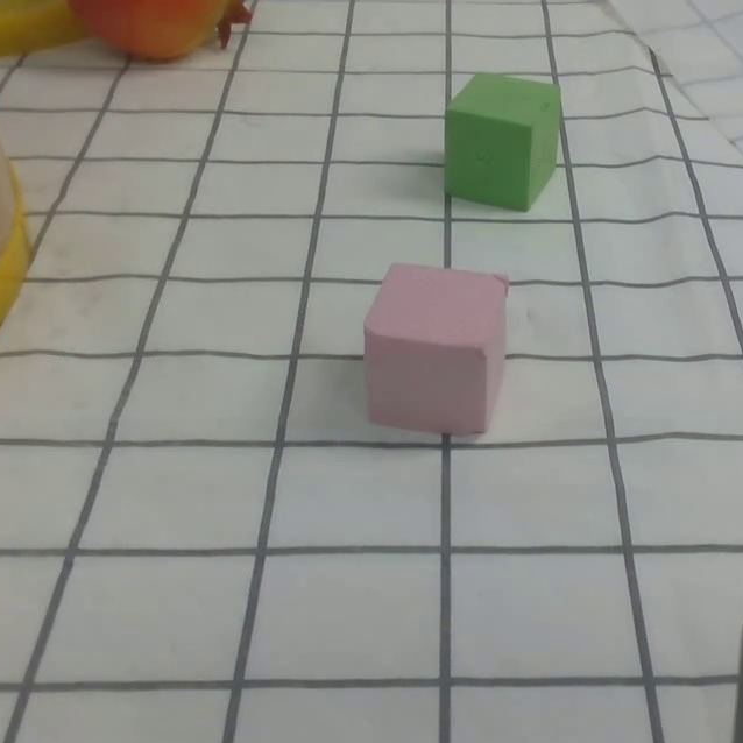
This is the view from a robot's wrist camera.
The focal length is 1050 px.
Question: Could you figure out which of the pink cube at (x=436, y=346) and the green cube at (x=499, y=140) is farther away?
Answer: The green cube is the farther one.

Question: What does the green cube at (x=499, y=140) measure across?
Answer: I'd put it at 4.3 cm.

